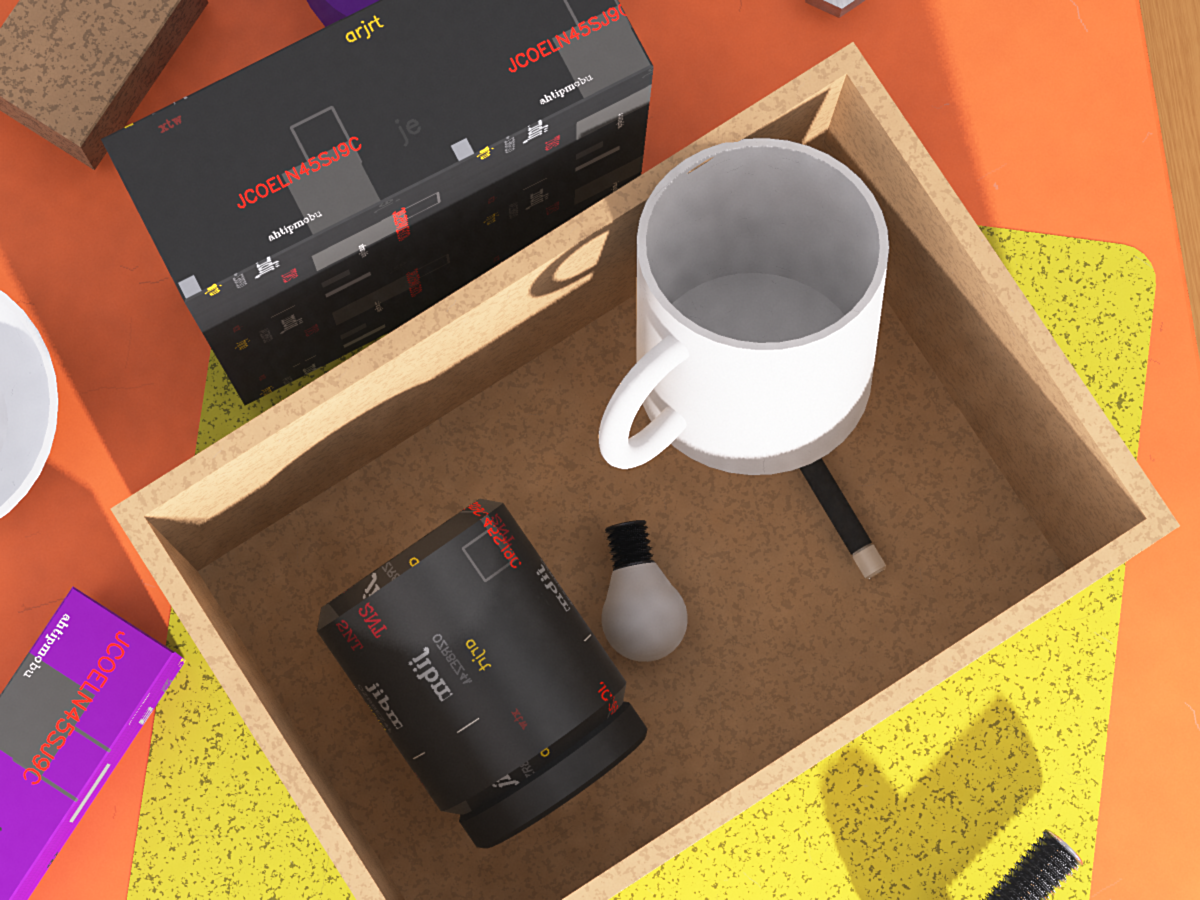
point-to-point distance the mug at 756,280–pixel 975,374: 0.1 m
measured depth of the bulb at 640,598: 1.2 m
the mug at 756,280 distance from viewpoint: 1.2 m
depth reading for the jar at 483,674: 1.1 m
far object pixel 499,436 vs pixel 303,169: Pixel 499,436
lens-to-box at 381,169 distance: 1.1 m
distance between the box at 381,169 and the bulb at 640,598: 0.2 m
